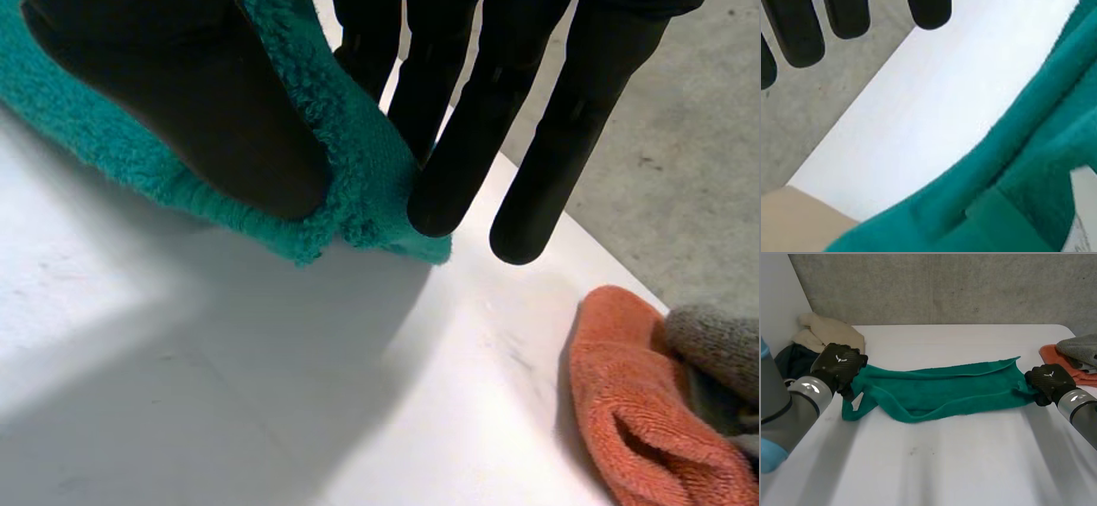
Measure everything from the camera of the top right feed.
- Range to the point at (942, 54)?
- 58.3 cm
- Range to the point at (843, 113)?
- 70.7 cm
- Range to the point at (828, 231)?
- 38.2 cm
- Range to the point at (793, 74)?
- 66.7 cm
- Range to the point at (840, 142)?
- 63.2 cm
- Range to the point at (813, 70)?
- 67.9 cm
